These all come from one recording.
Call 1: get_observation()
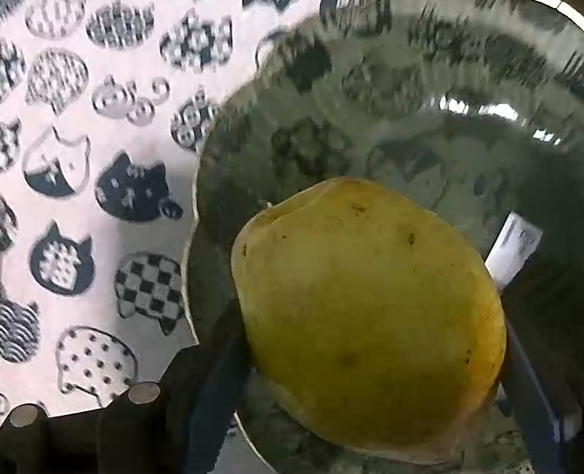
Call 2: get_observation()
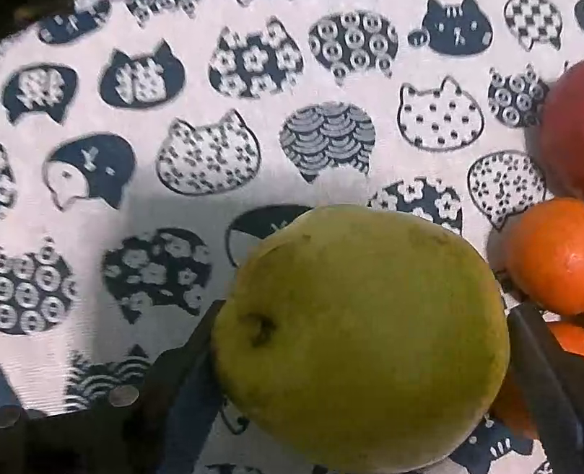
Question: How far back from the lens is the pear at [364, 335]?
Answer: About 0.080 metres.

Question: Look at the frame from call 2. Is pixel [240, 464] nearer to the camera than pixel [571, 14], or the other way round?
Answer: Pixel [240, 464].

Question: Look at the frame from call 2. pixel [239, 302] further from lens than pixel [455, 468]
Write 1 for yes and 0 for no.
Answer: 0

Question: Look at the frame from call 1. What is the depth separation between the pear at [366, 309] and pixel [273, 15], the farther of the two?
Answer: About 0.139 metres.

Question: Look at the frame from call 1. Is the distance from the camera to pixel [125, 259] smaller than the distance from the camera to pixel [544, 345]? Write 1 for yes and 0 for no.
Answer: 0

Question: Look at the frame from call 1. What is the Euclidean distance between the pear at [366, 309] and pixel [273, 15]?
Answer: About 0.194 metres.

